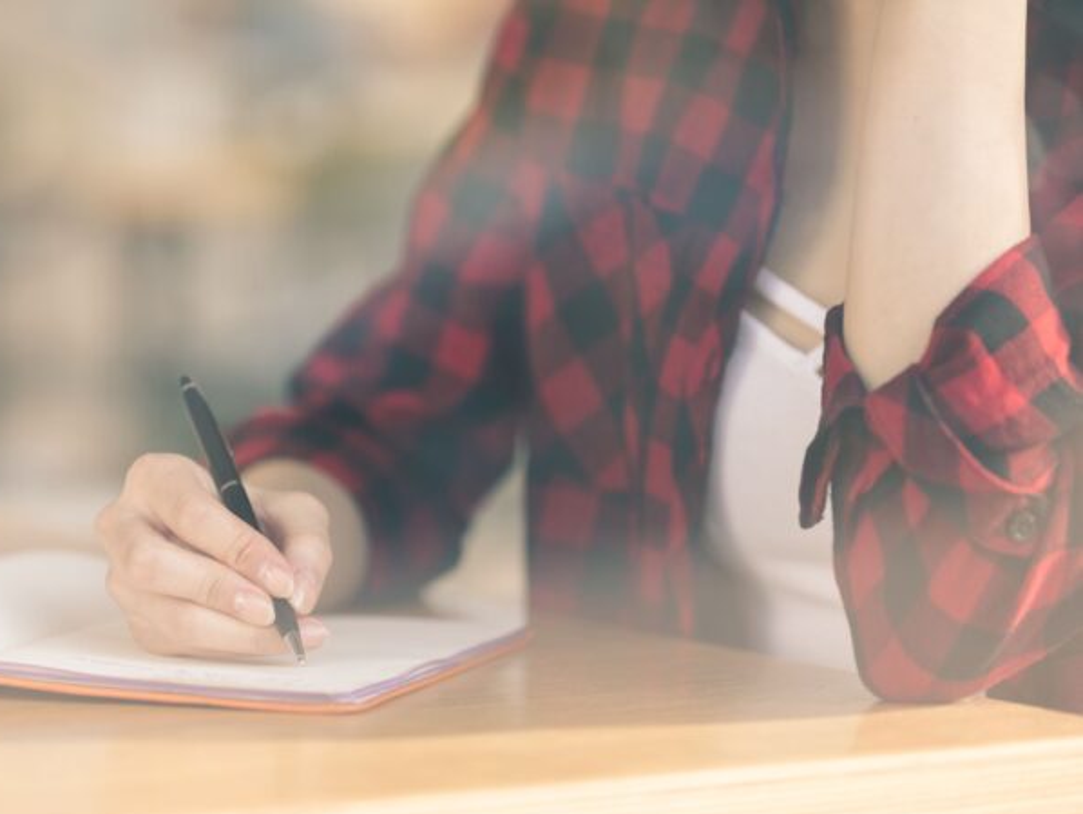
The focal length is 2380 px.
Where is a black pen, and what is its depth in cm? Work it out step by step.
Location: (232, 495)
Opposite edges: (182, 376), (305, 662)
Size in the image = √((305 − 182)² + (662 − 376)²) = 311 px
Physical size ≈ 13.0 cm
Distance from the camera = focal length × physical size / size in the image = 2380 × 13.0 / 311 = 99.5 cm
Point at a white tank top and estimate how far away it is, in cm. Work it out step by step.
Location: (770, 492)
Opposite edges: (759, 274), (792, 658)
Size in the image = √((792 − 759)² + (658 − 274)²) = 385 px
Physical size ≈ 18.8 cm
Distance from the camera = focal length × physical size / size in the image = 2380 × 18.8 / 385 = 116.2 cm
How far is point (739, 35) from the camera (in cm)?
125.9
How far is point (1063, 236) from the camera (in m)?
1.002
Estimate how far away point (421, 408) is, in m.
1.376
